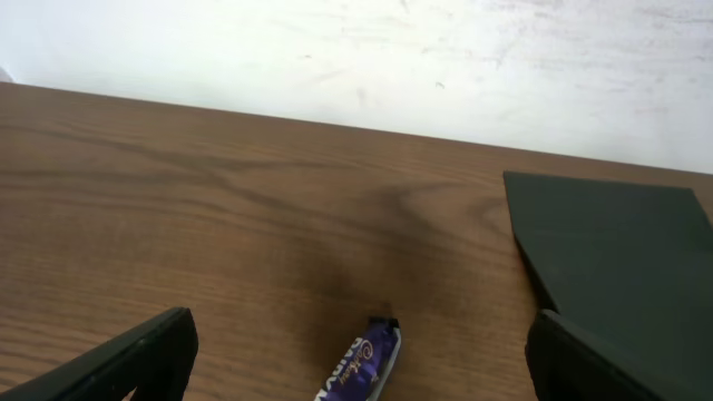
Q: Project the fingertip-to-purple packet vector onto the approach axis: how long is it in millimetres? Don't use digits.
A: ninety-four millimetres
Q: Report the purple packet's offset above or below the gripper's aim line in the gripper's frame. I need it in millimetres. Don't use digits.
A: down by one hundred forty-two millimetres
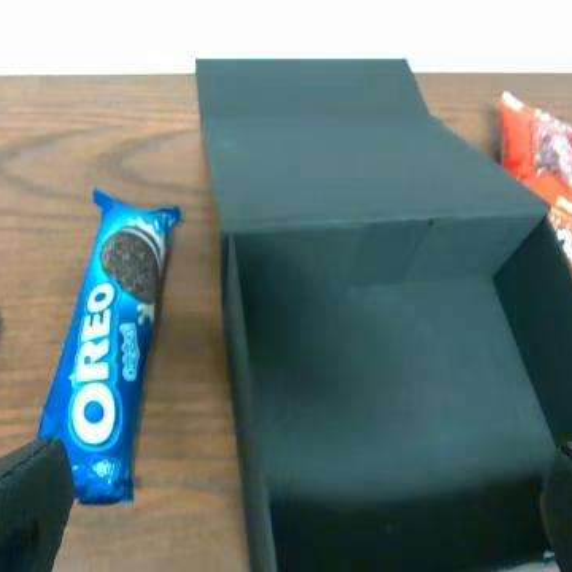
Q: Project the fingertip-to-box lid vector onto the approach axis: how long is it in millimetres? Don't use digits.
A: two hundred ninety-nine millimetres
